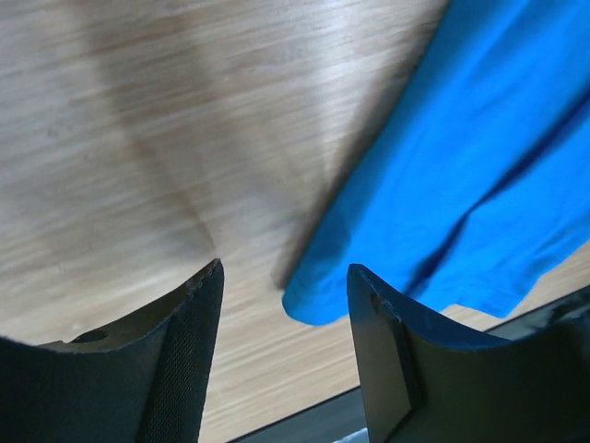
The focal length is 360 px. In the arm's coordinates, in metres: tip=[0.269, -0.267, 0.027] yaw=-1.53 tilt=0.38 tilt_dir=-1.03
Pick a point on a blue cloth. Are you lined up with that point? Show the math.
Blue cloth: pixel (466, 202)
Spot straight below the gripper: (275, 241)
Error right in the picture ≈ 0.099 m
Error up in the picture ≈ 0.001 m
Picture right, in the arm's axes = (cos(yaw), sin(yaw)) = (cos(-1.53), sin(-1.53)) = (0.041, -0.999)
Picture up, in the arm's axes = (-sin(yaw), cos(yaw)) = (0.999, 0.041)
Move = error right × picture right + error up × picture up = 0.099 × (0.041, -0.999) + 0.001 × (0.999, 0.041) = (0.005, -0.099) m
Target = tip + move = (0.269, -0.267) + (0.005, -0.099) = (0.274, -0.366) m
Length of the move = √(0.005² + (-0.099)²) = 0.099 m
Lined up (within 0.02 m)? 0.099 ≥ 0.02, so no
